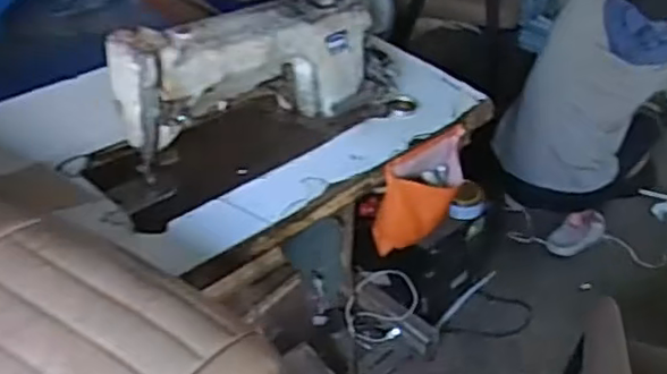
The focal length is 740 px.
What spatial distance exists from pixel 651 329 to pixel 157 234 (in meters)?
1.49

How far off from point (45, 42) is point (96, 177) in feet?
4.96

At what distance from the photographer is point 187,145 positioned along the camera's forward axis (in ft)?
4.07

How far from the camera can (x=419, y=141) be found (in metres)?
1.27

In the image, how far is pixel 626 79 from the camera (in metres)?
1.81

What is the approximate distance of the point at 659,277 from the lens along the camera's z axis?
1965 mm

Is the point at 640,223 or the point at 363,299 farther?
the point at 640,223

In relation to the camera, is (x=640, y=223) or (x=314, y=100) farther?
(x=640, y=223)

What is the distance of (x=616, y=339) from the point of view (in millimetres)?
1052

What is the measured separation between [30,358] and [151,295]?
12.7 cm

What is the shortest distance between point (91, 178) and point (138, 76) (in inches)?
9.70

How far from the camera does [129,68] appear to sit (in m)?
0.99

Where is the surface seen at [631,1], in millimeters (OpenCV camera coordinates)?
(760, -474, 1814)

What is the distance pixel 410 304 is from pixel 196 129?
77.9 centimetres

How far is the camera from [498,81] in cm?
256.1

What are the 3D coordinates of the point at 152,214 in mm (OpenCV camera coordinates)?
(-253, 40, 1087)

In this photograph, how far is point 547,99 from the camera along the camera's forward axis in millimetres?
1888

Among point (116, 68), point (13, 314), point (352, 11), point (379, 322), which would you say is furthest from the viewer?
point (379, 322)

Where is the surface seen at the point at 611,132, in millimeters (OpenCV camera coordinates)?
(750, -148, 1916)

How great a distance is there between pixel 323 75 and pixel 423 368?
3.105ft

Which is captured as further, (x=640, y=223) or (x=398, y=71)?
(x=640, y=223)

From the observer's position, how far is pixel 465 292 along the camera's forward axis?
196.1 cm

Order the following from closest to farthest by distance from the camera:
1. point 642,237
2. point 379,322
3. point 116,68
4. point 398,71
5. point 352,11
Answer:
point 116,68
point 352,11
point 398,71
point 379,322
point 642,237
